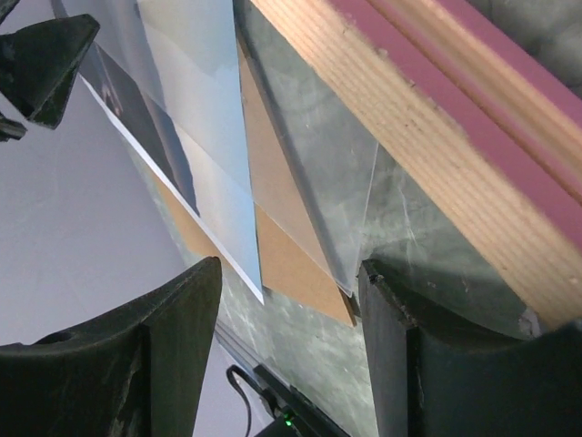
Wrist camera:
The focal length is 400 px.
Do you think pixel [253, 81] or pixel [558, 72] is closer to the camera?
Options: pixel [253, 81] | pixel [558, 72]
pixel [558, 72]
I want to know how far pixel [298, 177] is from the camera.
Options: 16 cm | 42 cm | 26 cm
16 cm
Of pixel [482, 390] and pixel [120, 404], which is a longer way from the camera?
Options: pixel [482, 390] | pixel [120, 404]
pixel [120, 404]
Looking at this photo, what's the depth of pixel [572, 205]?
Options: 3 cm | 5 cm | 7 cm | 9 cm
7 cm
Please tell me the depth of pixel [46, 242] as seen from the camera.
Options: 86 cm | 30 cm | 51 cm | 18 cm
51 cm
